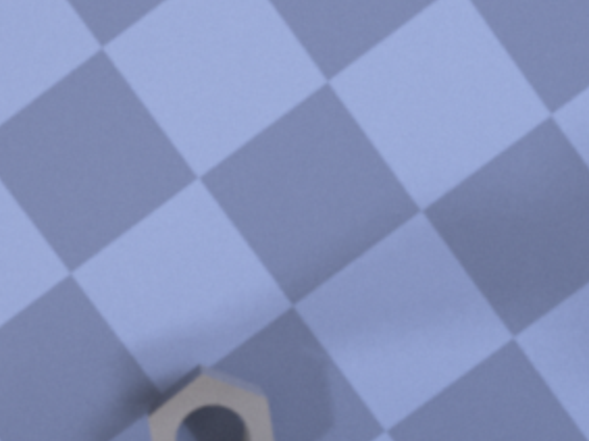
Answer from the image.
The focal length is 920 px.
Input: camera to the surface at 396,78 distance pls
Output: 0.21 m
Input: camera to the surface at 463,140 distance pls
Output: 0.21 m
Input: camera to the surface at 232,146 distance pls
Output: 0.21 m
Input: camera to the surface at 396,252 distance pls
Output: 0.21 m
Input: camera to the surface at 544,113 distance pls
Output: 0.22 m
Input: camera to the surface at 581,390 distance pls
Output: 0.22 m
